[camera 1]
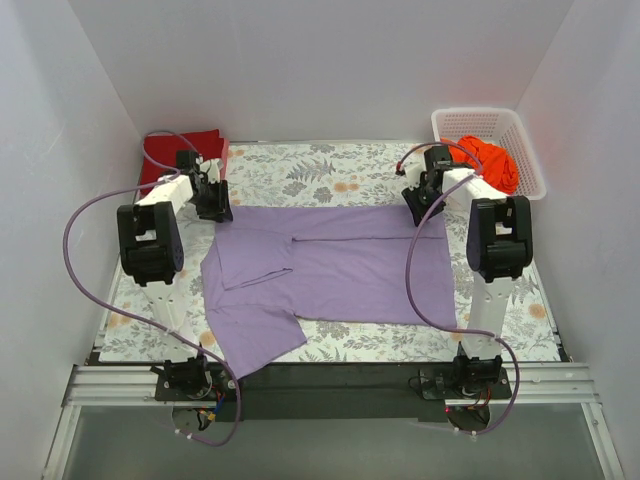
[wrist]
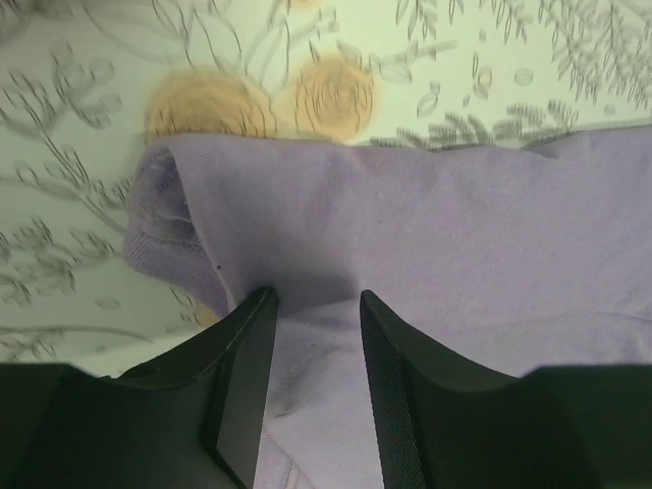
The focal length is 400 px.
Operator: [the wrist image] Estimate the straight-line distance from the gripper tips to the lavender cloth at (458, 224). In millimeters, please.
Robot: The straight-line distance between the gripper tips and the lavender cloth at (458, 224) is 64 mm.
